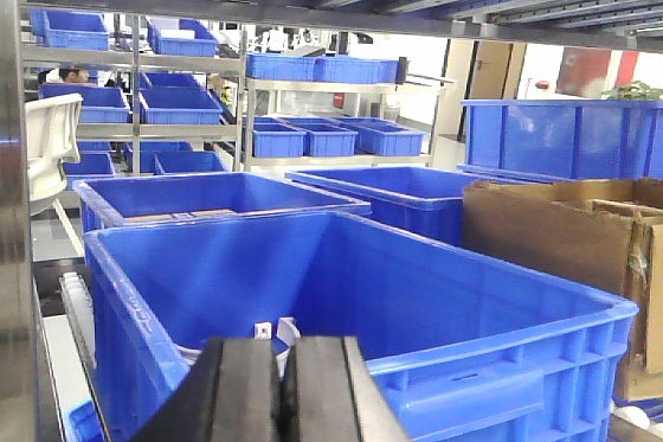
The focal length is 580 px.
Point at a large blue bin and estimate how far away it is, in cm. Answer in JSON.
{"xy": [163, 199], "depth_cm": 102.4}
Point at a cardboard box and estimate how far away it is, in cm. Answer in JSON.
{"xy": [593, 232], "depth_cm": 62.6}
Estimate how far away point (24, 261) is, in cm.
26.3
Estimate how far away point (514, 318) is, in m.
0.497
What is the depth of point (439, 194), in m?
1.162
